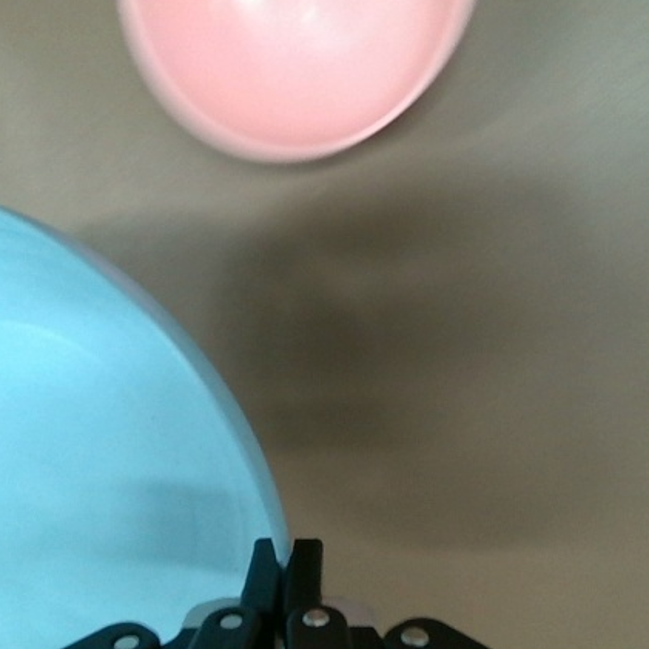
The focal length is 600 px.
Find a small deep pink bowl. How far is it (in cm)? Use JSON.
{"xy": [296, 57], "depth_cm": 26.4}
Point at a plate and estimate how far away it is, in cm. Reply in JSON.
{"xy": [19, 443], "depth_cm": 18.2}
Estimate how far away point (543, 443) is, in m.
0.296
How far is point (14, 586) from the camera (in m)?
0.202
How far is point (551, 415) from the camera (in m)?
0.291
